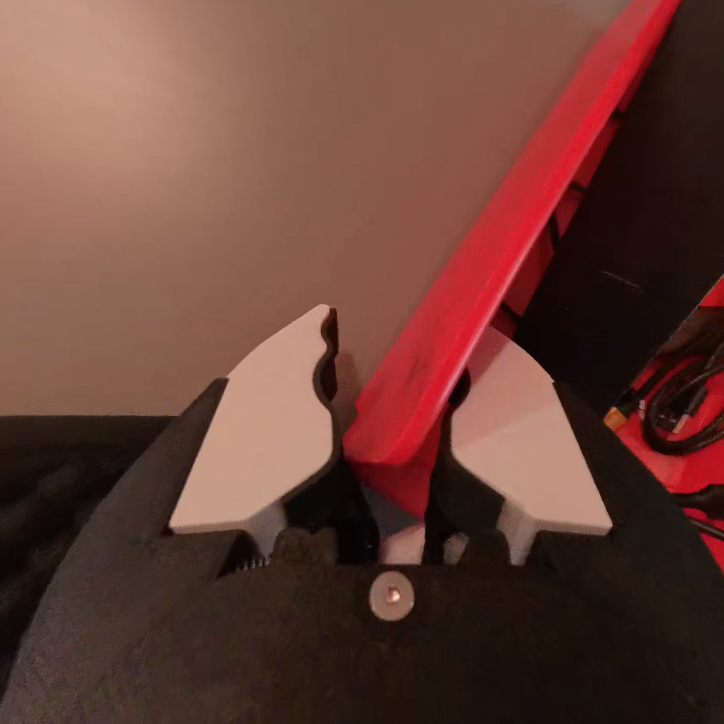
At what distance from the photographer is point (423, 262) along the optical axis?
0.582 ft

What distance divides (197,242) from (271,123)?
0.06 metres

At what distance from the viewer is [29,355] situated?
0.478 feet

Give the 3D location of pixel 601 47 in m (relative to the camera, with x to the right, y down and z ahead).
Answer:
(0.108, -0.143, 0.152)

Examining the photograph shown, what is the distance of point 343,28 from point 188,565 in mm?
214

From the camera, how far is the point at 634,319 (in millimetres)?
115

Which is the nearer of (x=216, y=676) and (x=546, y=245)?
(x=216, y=676)

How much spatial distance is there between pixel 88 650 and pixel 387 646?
0.124 ft

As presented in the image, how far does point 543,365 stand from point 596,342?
0.03 m

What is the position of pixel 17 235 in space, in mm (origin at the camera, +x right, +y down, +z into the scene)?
(-123, -47, 143)

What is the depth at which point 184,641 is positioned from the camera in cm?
5.0

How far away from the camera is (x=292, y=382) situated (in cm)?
9.4

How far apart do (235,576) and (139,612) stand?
13 millimetres

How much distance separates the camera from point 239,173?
0.521ft

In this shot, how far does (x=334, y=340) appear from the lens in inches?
4.79

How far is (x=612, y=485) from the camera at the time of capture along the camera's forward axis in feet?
0.22

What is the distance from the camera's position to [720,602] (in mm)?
52

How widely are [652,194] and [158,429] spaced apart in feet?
0.59

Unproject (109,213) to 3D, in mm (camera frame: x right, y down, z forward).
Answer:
(-96, -58, 149)
